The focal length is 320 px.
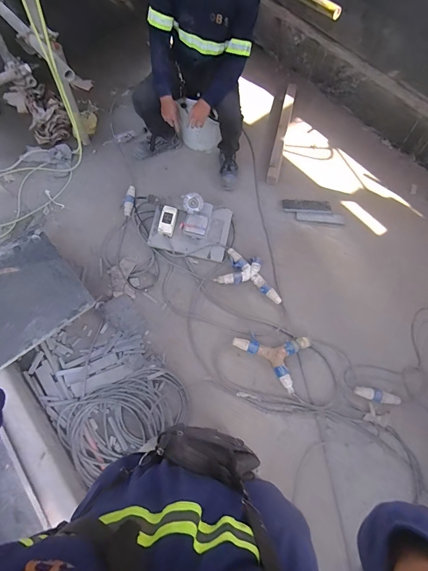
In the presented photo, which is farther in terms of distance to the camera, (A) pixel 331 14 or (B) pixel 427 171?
(B) pixel 427 171

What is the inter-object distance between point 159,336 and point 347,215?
124.5cm

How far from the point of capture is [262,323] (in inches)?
59.63

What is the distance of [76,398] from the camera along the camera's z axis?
54.06 inches

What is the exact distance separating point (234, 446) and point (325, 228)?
59.56 inches

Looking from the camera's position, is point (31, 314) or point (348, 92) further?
point (348, 92)

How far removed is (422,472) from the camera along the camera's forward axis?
1.287 metres

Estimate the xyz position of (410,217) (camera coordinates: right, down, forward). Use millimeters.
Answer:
(1093, -380, 1787)

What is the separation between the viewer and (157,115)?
1713 mm

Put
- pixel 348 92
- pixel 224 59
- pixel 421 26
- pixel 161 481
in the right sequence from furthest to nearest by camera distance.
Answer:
1. pixel 348 92
2. pixel 421 26
3. pixel 224 59
4. pixel 161 481

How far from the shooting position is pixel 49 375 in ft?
4.608

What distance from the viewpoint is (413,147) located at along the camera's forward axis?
1.925 m

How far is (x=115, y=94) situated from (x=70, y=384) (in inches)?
72.50

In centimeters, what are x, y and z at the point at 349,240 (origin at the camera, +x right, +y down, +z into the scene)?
(73.9, -24.7, 175.0)

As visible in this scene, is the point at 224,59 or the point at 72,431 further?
the point at 224,59

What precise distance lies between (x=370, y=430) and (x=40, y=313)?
1440 millimetres

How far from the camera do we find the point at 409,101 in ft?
6.133

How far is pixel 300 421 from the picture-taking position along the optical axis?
1.377m

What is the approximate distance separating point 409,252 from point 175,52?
153.9cm

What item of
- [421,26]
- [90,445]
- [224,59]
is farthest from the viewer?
[421,26]

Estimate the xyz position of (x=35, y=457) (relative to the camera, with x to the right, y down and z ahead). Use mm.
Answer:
(-614, 592, 1101)

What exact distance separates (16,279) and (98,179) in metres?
0.775

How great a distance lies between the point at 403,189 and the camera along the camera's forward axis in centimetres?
193.0
